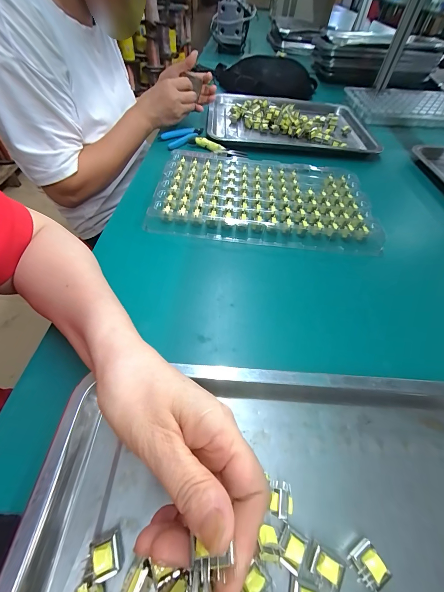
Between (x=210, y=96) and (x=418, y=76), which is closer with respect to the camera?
(x=210, y=96)

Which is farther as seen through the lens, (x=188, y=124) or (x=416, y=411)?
(x=188, y=124)

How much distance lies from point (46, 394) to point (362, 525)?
27.8cm

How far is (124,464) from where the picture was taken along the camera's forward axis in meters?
0.20

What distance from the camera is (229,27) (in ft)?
3.11

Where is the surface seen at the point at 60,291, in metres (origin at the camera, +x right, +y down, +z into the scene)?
(-0.135, -0.004, 0.212)

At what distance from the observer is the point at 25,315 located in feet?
3.54

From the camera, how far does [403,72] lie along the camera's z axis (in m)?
0.77

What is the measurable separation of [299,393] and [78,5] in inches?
27.02

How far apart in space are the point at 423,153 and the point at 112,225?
0.74 meters

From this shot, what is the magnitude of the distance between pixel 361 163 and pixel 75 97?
1.864 ft

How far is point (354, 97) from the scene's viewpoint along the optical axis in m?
0.72

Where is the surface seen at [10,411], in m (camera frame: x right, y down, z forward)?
(-0.182, 0.100, 0.219)

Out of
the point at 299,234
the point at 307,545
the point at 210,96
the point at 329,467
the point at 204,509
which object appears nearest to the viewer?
the point at 204,509

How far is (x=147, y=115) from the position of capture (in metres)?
0.50

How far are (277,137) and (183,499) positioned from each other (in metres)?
0.68

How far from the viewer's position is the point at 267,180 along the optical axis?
0.43 metres

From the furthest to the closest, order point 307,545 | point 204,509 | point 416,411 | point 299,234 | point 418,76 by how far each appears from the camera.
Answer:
point 418,76, point 299,234, point 416,411, point 307,545, point 204,509

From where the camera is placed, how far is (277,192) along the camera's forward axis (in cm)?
41.0

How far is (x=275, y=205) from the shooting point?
39.2cm

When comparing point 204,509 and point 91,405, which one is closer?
point 204,509

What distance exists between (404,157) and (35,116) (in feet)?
2.41

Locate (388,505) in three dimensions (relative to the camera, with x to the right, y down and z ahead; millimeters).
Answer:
(125, 158, 192)
